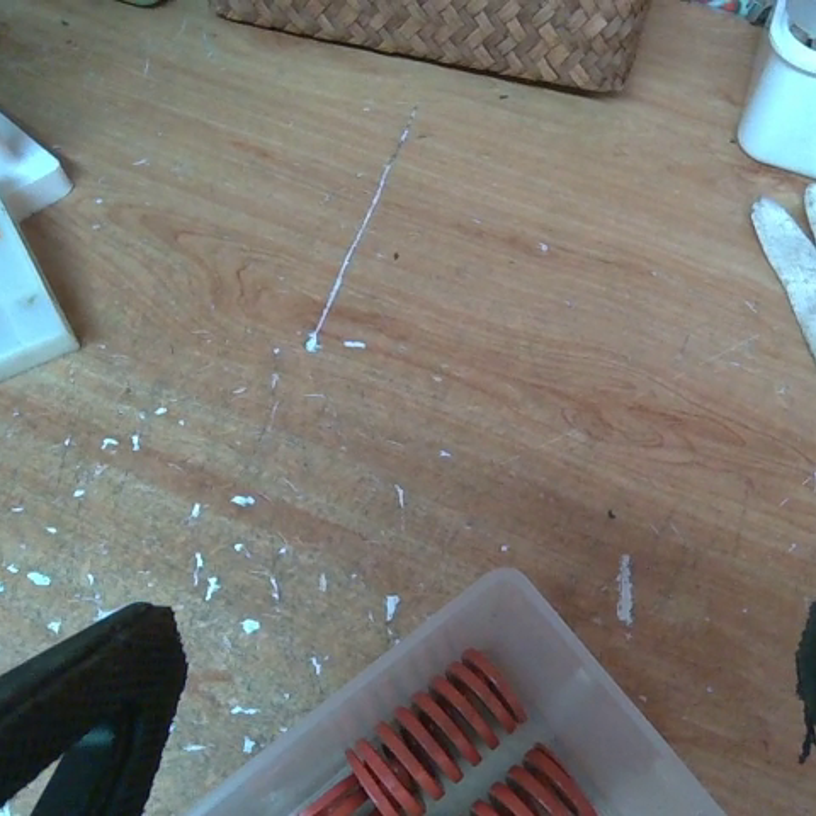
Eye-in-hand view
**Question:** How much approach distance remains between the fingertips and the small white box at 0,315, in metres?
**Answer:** 0.185

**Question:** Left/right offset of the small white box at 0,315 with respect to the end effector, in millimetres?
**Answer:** 205 to the left

